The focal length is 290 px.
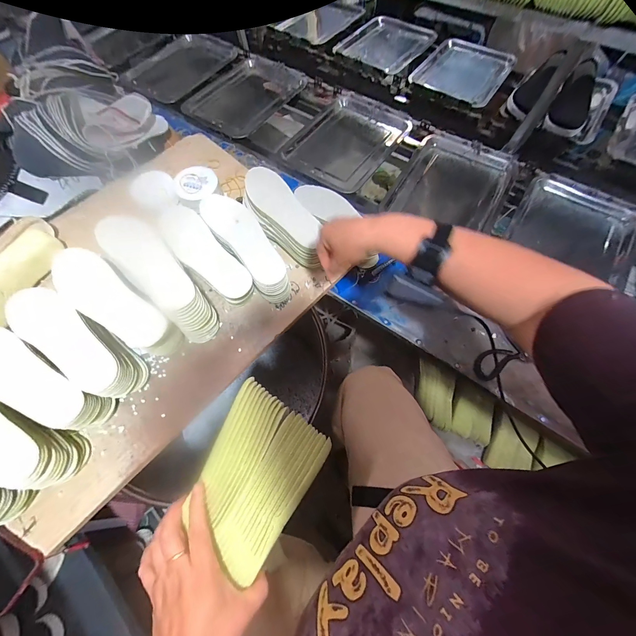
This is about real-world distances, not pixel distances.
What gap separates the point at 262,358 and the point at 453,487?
84.1cm

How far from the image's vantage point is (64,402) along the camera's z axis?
442mm

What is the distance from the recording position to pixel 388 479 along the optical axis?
1.652 feet

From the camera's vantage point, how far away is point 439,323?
2.136 ft

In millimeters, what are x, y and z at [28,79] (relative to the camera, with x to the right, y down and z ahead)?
(-760, -626, 757)

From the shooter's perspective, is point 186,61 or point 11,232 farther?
point 186,61

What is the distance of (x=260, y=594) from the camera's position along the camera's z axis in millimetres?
314

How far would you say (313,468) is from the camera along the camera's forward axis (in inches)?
15.36

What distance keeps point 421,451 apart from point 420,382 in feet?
2.21

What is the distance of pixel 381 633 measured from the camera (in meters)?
0.21

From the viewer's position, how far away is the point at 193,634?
0.27m

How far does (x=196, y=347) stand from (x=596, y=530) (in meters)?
0.58

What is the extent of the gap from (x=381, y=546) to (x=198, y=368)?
1.437ft

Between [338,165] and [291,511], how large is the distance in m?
1.26

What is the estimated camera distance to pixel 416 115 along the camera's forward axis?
1045 mm

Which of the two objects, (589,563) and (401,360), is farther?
(401,360)

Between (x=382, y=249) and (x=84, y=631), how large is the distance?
0.93m

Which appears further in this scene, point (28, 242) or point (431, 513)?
point (28, 242)

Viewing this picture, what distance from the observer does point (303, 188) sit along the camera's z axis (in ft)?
2.42

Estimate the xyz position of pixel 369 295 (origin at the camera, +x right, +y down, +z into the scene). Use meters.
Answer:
(0.128, -0.055, 0.711)

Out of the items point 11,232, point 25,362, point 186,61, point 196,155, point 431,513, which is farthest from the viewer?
point 186,61

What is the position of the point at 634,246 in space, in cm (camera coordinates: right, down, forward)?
(85.3, -19.3, 77.8)

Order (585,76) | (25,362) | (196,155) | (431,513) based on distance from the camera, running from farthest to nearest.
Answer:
(585,76) > (196,155) > (25,362) > (431,513)
